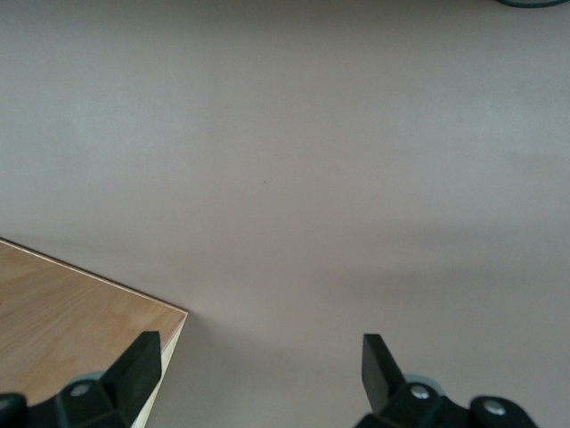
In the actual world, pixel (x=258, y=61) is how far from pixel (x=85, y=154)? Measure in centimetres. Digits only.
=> 31
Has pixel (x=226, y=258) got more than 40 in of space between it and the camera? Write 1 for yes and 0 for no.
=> 0
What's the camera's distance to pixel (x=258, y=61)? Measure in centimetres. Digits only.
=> 53
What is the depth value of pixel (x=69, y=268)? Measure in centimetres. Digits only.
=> 59
